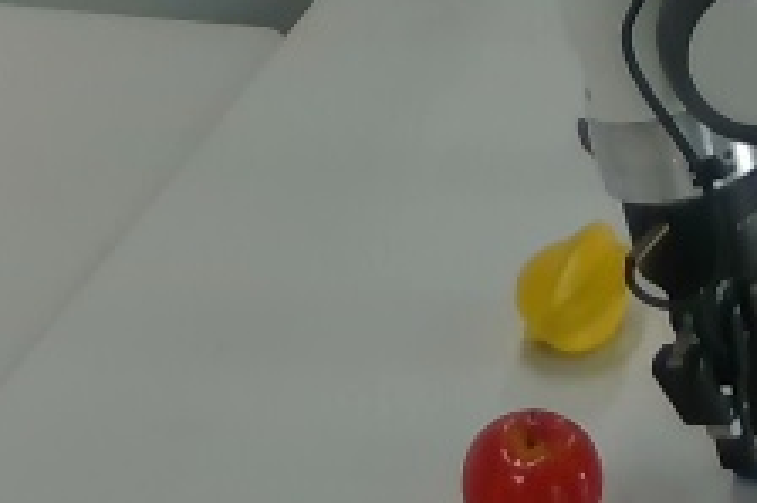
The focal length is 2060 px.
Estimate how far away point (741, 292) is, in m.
1.145
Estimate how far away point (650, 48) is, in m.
1.036
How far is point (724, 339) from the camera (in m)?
1.130
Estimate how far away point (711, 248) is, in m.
1.091
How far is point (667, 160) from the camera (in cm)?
106.3
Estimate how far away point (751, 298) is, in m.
1.143
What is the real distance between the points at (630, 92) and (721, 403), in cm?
18.3
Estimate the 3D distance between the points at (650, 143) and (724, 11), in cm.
14.5
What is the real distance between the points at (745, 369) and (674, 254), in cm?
8.5
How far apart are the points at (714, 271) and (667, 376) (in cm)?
6.1
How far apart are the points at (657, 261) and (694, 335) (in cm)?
4.5
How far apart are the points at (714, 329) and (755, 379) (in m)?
0.078
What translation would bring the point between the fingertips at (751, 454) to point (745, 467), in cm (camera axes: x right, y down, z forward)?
-1.0, 0.8, -2.5
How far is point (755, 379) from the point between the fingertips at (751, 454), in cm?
4.3
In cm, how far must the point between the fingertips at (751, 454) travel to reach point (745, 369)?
7.2
